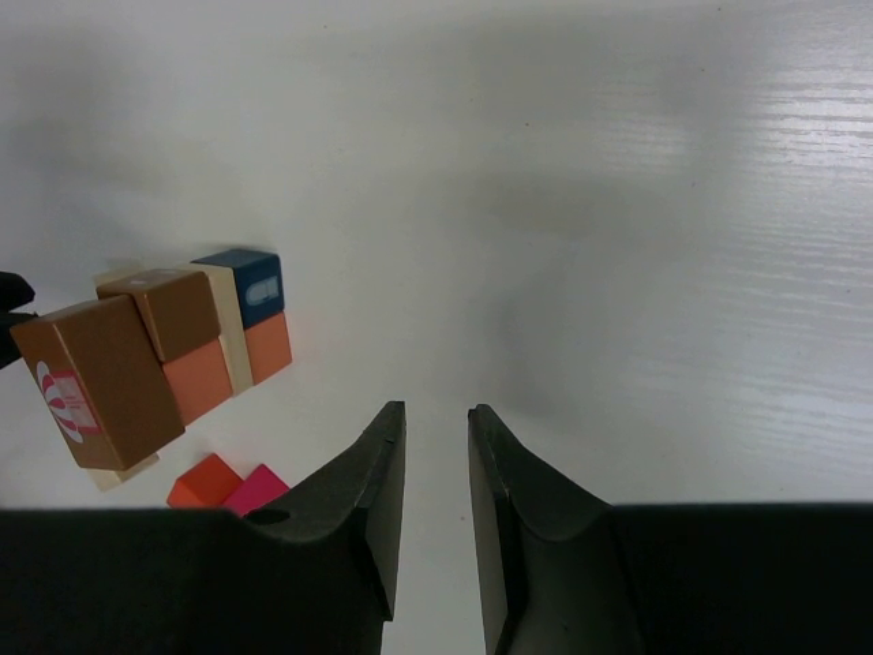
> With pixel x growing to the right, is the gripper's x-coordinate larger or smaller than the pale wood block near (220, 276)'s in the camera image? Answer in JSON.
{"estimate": "larger"}
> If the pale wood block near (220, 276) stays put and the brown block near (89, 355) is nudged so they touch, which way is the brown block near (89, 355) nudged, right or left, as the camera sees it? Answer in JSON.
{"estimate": "right"}
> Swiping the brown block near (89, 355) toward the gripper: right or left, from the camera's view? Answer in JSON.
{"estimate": "right"}
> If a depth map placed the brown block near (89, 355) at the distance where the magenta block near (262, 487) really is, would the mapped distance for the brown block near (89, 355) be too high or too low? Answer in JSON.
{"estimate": "too high"}
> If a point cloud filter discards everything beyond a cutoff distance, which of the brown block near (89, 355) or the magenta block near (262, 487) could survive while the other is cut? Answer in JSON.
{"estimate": "the brown block"}
